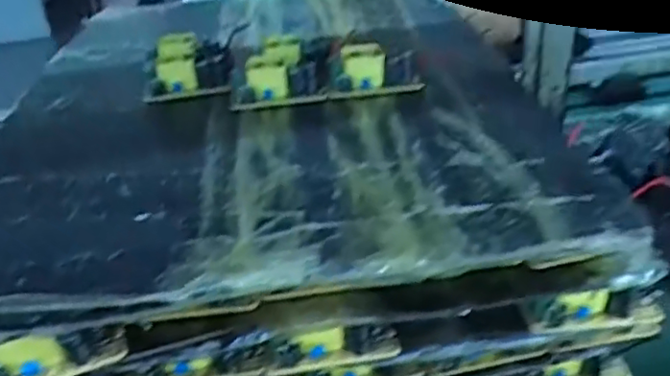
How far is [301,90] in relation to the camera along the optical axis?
425 millimetres

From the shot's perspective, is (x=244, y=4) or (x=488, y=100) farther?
(x=244, y=4)

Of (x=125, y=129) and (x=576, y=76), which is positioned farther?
(x=576, y=76)

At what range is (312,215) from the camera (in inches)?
12.14

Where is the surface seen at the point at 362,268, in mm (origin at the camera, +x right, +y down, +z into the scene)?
(12, 34, 269)

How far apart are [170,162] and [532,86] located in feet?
1.467

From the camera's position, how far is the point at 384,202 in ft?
1.023

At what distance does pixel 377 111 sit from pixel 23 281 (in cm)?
22.3

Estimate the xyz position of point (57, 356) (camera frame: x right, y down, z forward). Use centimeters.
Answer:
(-12.0, 7.3, 27.3)

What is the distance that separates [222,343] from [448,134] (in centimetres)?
17.6

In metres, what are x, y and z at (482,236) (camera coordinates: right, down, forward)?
(0.066, 0.022, 0.282)

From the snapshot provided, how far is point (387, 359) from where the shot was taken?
0.304m

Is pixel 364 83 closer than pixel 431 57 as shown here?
Yes

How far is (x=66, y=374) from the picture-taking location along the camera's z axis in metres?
0.274

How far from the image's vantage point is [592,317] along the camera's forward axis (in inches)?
12.29

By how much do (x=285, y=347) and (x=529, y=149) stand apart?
170 mm

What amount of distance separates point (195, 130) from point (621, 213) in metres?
0.253

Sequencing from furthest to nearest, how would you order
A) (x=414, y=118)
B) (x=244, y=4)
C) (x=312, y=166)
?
(x=244, y=4), (x=414, y=118), (x=312, y=166)

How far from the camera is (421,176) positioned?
0.330 meters

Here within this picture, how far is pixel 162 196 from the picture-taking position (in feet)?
1.091

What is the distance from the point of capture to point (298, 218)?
1.006 ft

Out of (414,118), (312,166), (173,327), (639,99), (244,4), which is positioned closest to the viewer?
(173,327)

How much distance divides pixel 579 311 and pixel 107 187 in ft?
0.828
